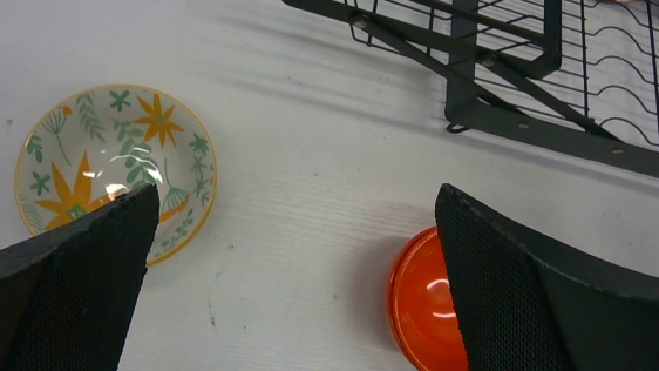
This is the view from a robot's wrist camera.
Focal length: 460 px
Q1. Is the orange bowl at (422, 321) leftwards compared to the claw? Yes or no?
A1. no

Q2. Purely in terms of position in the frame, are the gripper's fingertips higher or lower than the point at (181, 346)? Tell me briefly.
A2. The gripper's fingertips are higher in the frame.

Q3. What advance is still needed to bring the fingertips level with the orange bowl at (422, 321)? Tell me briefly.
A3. The approach depth from the fingertips to the orange bowl at (422, 321) is about 0.047 m.

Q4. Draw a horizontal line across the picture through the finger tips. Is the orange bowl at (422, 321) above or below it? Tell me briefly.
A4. In the picture, the orange bowl at (422, 321) is below the finger tips.

